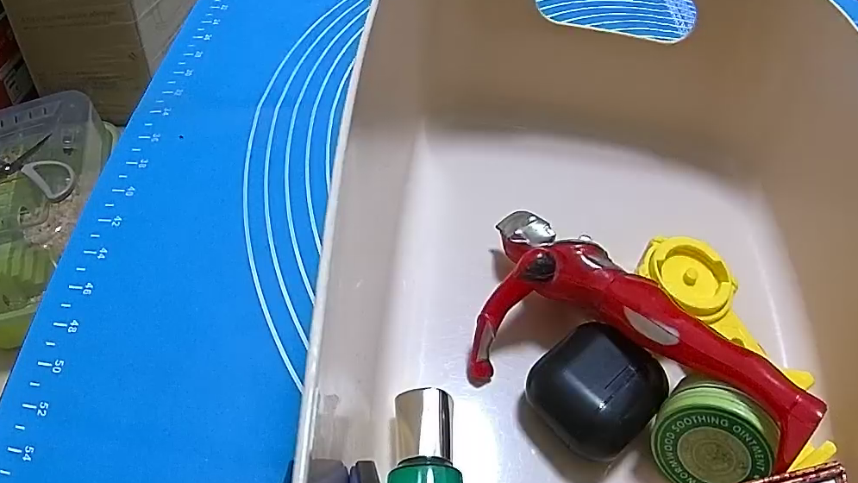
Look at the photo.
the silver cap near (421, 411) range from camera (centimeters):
21
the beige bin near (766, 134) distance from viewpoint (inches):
10
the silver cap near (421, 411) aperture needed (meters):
0.02
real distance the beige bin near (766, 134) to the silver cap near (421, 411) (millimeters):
232
